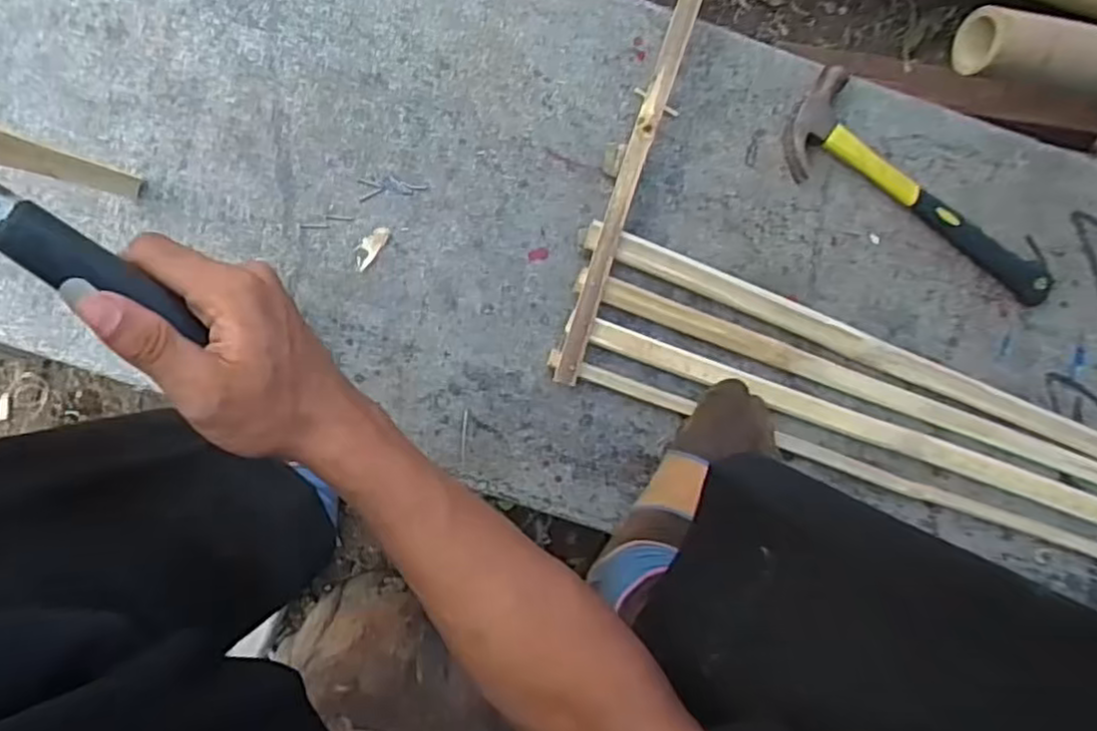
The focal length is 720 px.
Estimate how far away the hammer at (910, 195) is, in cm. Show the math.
Edges: (812, 84), (1041, 303)
True size across the line of sight ≈ 28.1 cm
Apparent size = √((1041 - 812)² + (303 - 84)²) = 317 px
Depth = focal length · true size / apparent size = 720 · 28.1 / 317 = 63.8 cm
